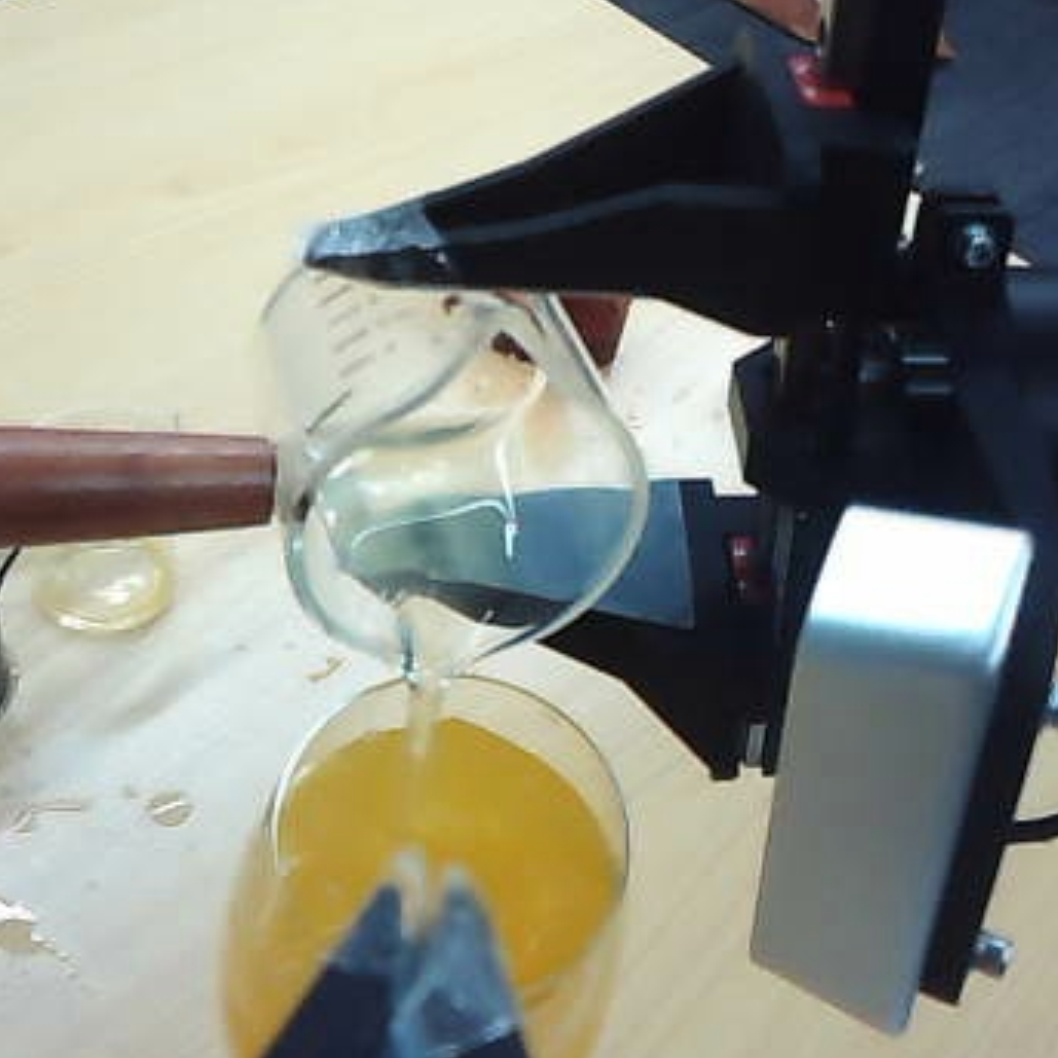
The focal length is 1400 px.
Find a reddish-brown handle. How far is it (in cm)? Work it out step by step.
Location: (41, 488)
Edges: (120, 433), (120, 538)
Apparent size = 538 − 433 = 105 px
Physical size ≈ 1.6 cm
Depth = focal length × physical size / apparent size = 1400 × 1.6 / 105 = 21.3 cm
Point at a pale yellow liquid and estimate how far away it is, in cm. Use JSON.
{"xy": [473, 800], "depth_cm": 27.4}
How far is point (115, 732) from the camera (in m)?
0.47
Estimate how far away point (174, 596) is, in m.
0.52
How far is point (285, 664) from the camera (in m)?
0.50
